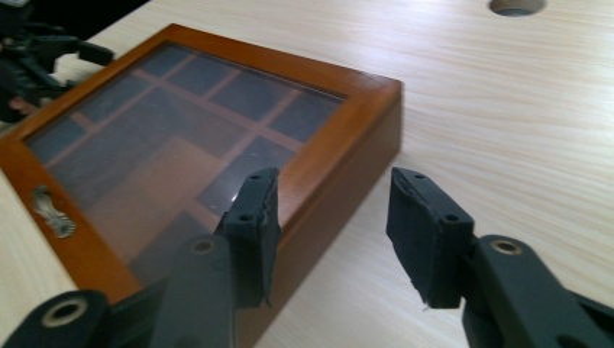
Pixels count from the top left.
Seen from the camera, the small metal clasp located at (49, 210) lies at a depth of 7.3 in.
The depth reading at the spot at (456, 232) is 2.8 in.
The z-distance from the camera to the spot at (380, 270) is 7.5 in.
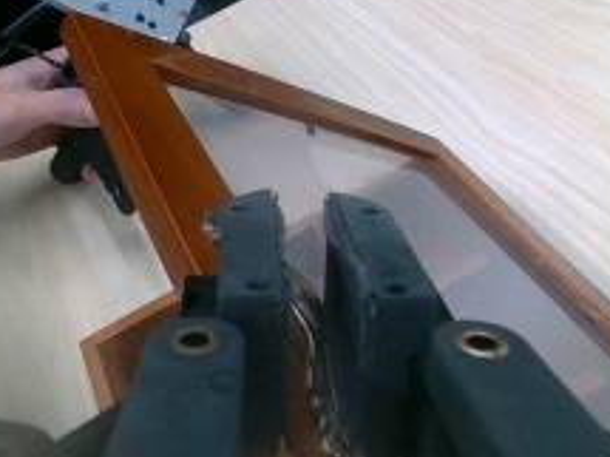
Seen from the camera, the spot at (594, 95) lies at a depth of 15.5 in.
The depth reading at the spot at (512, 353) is 2.8 in.
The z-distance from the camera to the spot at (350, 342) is 3.5 in.
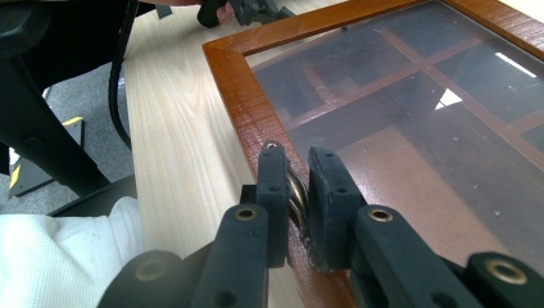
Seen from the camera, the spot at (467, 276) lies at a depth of 2.2 in.
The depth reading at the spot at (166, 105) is 11.5 in.
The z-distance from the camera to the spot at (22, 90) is 12.4 in.
